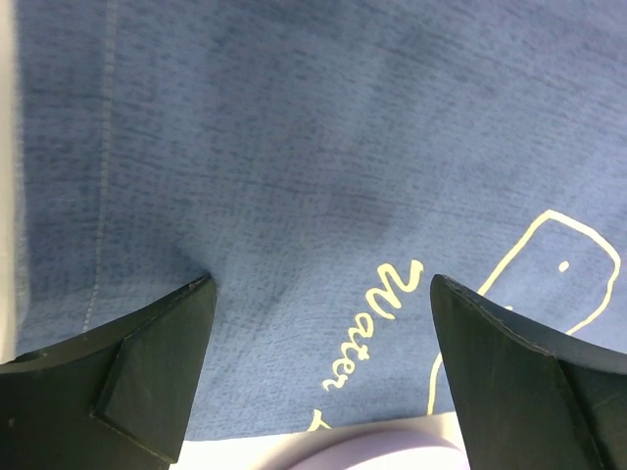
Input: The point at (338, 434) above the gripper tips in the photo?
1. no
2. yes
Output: 1
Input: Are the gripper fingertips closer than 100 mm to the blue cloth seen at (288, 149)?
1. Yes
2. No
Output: 1
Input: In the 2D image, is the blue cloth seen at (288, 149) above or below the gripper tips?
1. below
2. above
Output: 2
